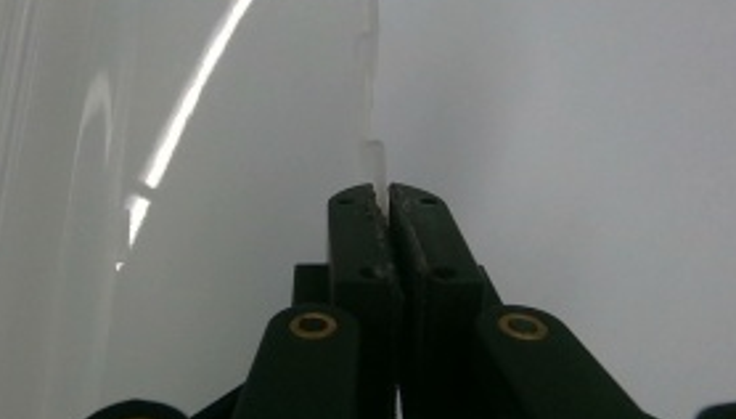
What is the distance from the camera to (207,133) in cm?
17.7

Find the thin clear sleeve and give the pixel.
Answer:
(207, 75)

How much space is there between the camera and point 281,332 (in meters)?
0.071

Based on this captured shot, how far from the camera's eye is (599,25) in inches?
6.56

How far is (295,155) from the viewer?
0.571ft

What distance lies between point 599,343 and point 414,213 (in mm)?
72

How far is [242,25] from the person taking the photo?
18.6cm

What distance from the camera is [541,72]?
0.538 feet

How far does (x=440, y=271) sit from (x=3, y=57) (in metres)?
0.191

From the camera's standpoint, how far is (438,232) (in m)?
0.090

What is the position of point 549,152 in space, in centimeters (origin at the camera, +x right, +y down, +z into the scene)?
(4.8, -1.5, 15.6)

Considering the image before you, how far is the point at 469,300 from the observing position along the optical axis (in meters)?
0.077

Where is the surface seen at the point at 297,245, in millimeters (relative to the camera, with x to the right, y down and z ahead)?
(-21, 10, 168)

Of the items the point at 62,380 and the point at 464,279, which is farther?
the point at 62,380

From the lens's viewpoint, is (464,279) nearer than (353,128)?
Yes

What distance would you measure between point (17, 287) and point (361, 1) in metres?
0.141

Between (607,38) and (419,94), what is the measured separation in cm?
5.5

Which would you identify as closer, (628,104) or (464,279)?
(464,279)
